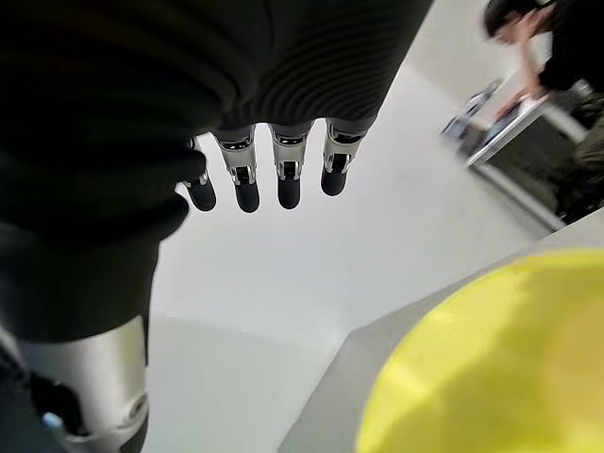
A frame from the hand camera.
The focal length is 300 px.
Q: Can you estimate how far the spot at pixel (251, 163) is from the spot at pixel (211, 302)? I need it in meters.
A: 0.597 meters
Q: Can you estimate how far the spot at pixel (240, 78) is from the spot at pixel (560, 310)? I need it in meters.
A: 0.134 meters
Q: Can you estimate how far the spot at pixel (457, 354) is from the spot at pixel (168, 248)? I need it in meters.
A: 0.678 meters
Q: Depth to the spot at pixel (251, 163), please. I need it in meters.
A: 0.162 meters
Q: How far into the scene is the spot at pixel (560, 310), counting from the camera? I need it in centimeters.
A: 11.0 centimeters
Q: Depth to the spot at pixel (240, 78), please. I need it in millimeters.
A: 62 millimeters
